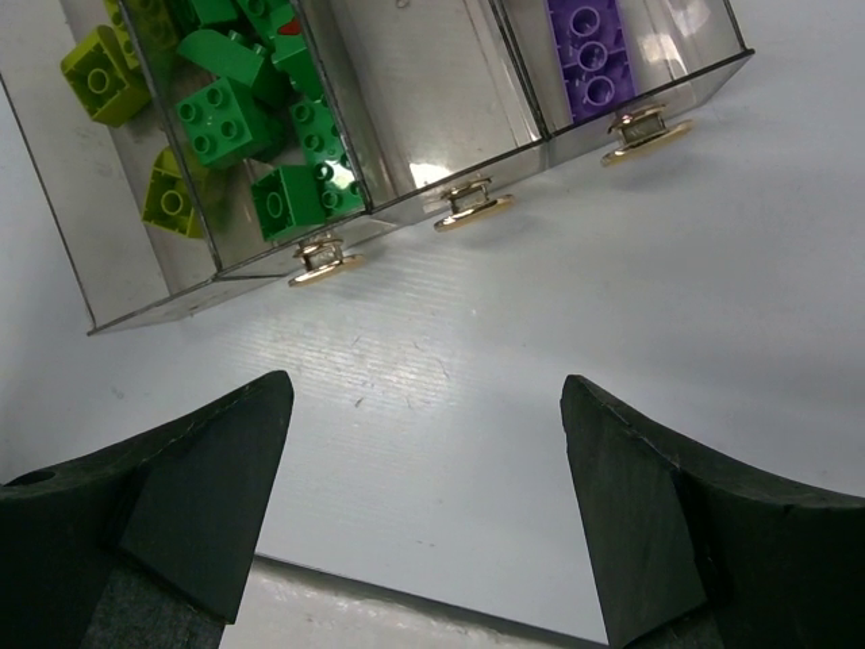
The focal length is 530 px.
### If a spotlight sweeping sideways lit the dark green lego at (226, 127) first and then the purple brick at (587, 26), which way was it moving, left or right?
right

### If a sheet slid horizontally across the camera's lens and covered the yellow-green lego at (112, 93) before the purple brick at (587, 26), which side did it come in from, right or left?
left

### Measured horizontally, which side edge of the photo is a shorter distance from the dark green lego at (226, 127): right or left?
left

